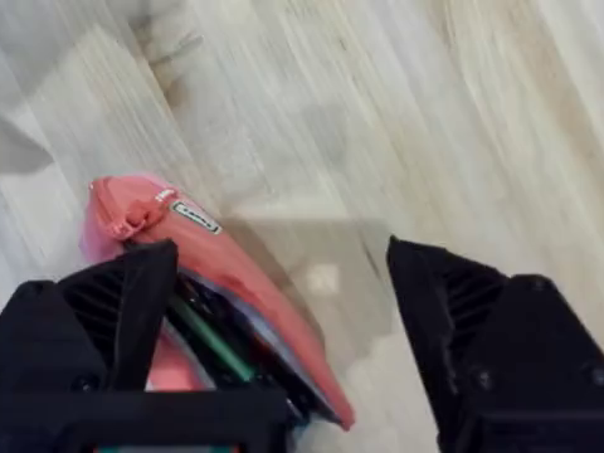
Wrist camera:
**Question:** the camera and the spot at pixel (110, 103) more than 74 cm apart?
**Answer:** no

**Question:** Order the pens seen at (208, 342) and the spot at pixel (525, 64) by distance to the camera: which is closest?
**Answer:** the pens seen at (208, 342)

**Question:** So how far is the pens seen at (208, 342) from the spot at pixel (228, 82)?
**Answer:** 20 cm

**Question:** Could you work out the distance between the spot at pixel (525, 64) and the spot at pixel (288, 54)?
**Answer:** 20 cm

